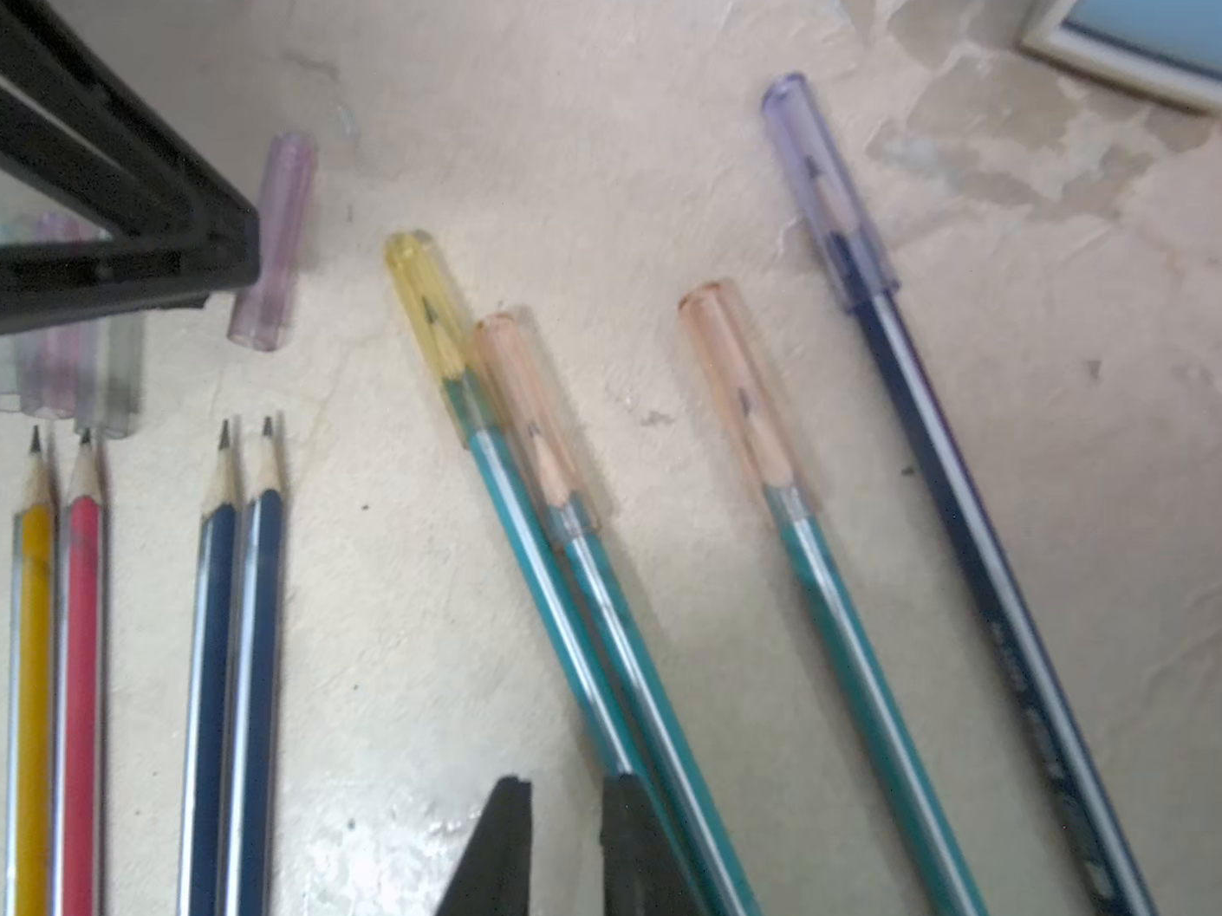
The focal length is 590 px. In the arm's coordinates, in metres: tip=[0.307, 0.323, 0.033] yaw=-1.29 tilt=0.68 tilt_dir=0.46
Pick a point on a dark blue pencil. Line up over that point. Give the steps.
Dark blue pencil: pixel (262, 543)
Going straight down, the gripper lands at: (584, 788)
Offset right in the picture ≈ -0.070 m
Offset up in the picture ≈ 0.044 m
Picture right, in the arm's axes = (cos(yaw), sin(yaw)) = (cos(-1.29), sin(-1.29)) = (0.277, -0.961)
Picture up, in the arm's axes = (-sin(yaw), cos(yaw)) = (0.961, 0.277)
Move = offset right * picture right + offset up * picture up = -0.070 * (0.277, -0.961) + 0.044 * (0.961, 0.277) = (0.023, 0.079) m
New position = tip + move = (0.307, 0.323) + (0.023, 0.079) = (0.330, 0.402) m
Distance to move = sqrt(0.023^2 + 0.079^2) = 0.082 m
Lined up before the move (within 0.02 m)? 0.082 >= 0.02, so no
